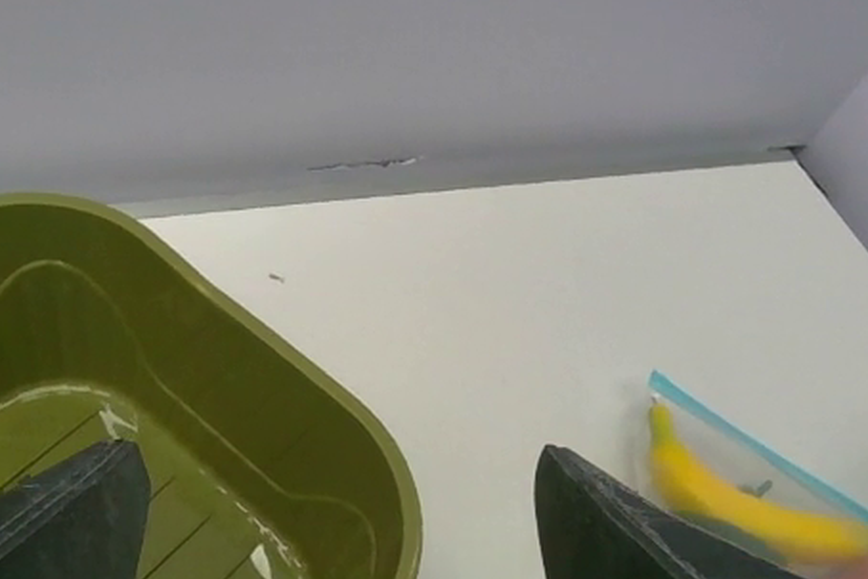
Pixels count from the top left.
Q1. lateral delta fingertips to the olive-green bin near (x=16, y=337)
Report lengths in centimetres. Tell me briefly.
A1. Measured left/right from the fingertips, the olive-green bin near (x=16, y=337) sits 18.8 centimetres left.

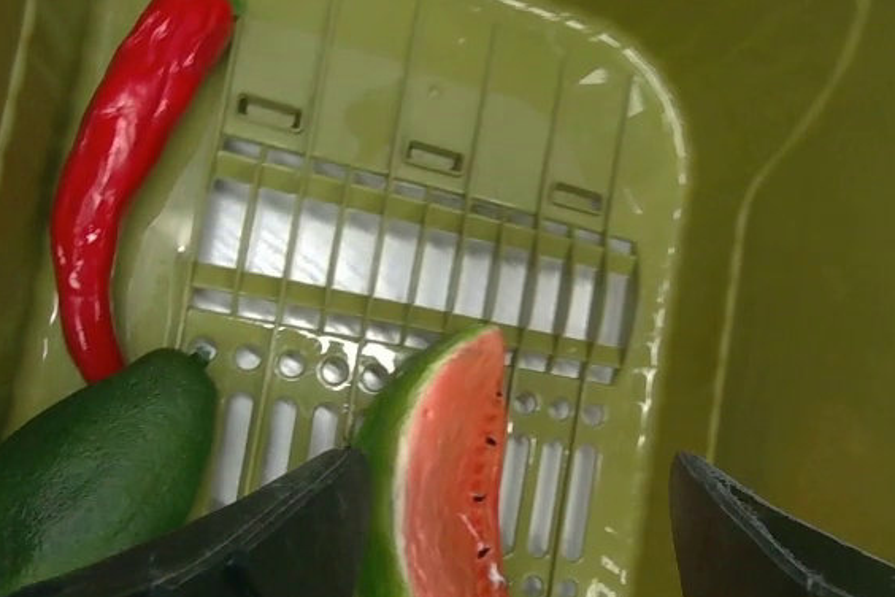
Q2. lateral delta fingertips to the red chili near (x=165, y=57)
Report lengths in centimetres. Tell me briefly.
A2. Measured left/right from the fingertips, the red chili near (x=165, y=57) sits 11.9 centimetres left.

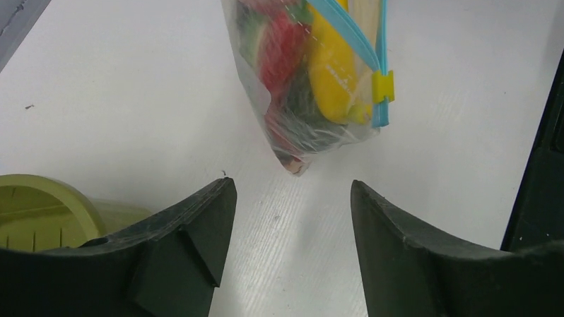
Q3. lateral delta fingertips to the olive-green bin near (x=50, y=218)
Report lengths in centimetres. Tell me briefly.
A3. Measured left/right from the fingertips, the olive-green bin near (x=50, y=218) sits 28.7 centimetres left.

